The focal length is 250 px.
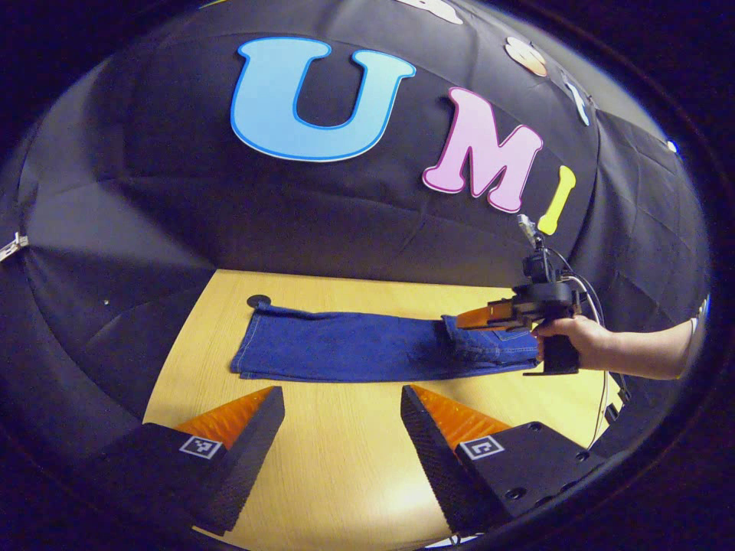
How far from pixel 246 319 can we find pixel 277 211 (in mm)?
253

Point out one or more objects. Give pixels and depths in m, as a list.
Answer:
- jeans (343, 348): 0.421 m

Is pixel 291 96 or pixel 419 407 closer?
pixel 419 407

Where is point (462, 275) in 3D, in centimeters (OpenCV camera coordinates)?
(29.2, 0.0, 71.0)

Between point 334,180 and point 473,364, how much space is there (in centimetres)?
50.1

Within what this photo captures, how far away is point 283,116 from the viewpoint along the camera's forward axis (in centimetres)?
31.4

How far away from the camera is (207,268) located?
49.8 cm

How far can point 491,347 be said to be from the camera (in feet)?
1.56

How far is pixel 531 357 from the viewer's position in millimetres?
482

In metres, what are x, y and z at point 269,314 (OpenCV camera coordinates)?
(-0.195, 0.088, 0.455)

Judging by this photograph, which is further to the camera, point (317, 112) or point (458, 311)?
point (458, 311)

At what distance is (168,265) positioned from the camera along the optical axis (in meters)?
0.43

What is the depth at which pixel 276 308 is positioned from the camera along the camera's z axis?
0.46m

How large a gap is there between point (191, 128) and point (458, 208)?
594 millimetres

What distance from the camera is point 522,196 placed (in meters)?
0.54

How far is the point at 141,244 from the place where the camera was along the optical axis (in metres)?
0.36

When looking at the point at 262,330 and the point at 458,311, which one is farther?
the point at 458,311

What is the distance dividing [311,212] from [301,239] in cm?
8.0
